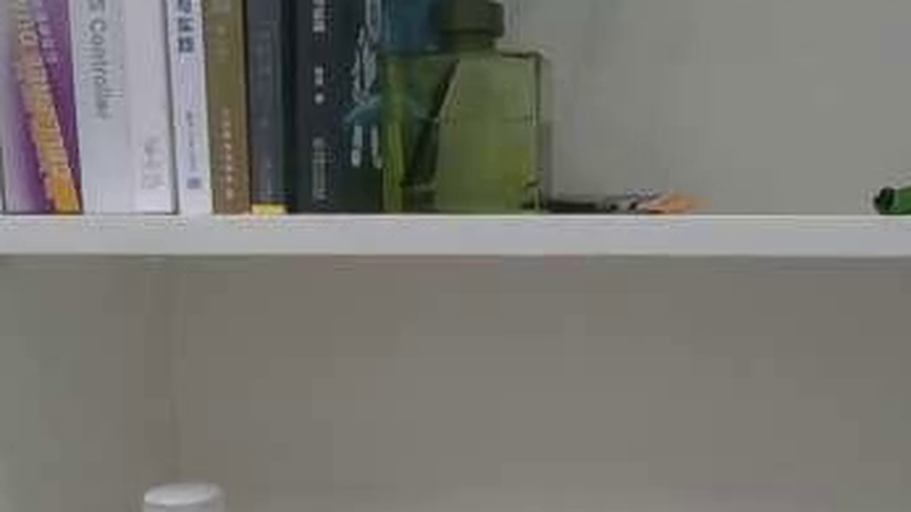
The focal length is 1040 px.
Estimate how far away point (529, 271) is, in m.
0.716
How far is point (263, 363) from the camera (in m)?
0.735
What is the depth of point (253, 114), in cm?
52.0
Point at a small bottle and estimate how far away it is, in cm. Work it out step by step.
Location: (466, 119)
Edges: (384, 106), (547, 106)
Span in the image = 547 - 384 = 163 px
True span ≈ 9.1 cm
Distance = focal length · true span / span in the image = 1040 · 9.1 / 163 = 58.1 cm
